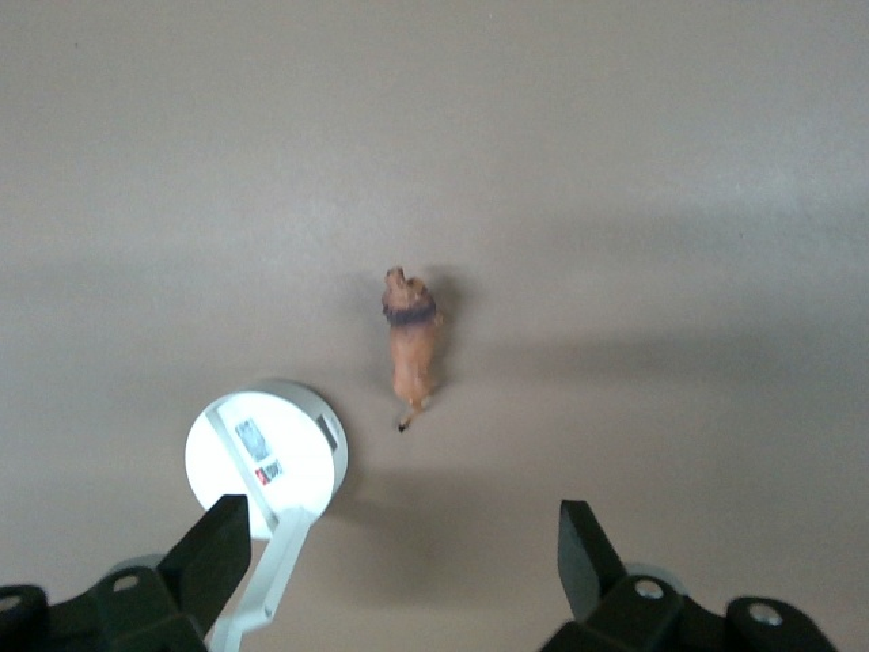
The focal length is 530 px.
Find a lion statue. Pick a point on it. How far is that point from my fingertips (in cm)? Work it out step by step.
Where the fingertips would meet: at (405, 530), depth ≈ 16.4 cm
Lion statue: at (412, 340), depth ≈ 33.2 cm
Ahead = object depth - fingertip depth = 33.2 - 16.4 = 16.8 cm
Right of the fingertips ≈ -0.6 cm
Down from the fingertips ≈ -5.7 cm
Straight-line distance = √(ahead² + right² + down²) = √(16.8² + (-0.6)² + (-5.7)²) = 17.8 cm
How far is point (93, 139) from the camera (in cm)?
39.4
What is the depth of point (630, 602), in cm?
10.1
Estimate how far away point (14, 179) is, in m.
0.407
